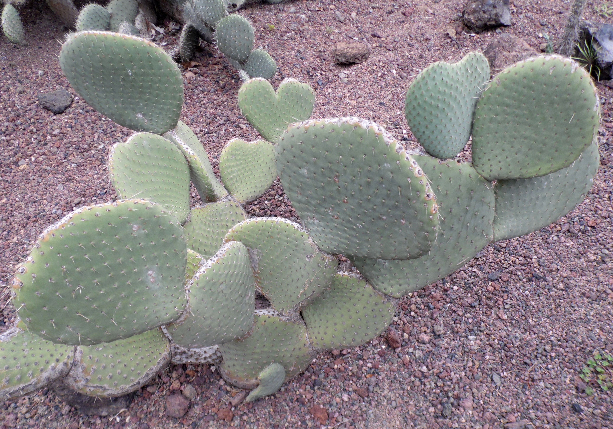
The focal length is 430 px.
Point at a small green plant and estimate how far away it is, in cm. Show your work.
Pixel: (588, 58)
Edges: (583, 40), (596, 80)
Span in the image = sqrt((596 - 583)**2 + (80 - 40)**2) = 42 px
Actual span ~ 16.6 cm
Distance = focal length * actual span / span in the image = 430 * 16.6 / 42 = 170.0 cm
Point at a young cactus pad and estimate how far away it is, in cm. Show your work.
Pixel: (103, 274)
Edges: (18, 311), (184, 241)
Span in the image = sqrt((184 - 18)**2 + (311 - 241)**2) = 180 px
Actual span ~ 32.9 cm
Distance = focal length * actual span / span in the image = 430 * 32.9 / 180 = 78.6 cm
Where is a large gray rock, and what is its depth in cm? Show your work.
Pixel: (507, 51)
Edges: (485, 56), (531, 46)
Span in the image = sqrt((531 - 485)**2 + (56 - 46)**2) = 47 px
Actual span ~ 19.1 cm
Distance = focal length * actual span / span in the image = 430 * 19.1 / 47 = 174.7 cm
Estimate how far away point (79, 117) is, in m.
1.757
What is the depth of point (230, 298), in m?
0.921
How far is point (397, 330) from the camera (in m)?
1.147
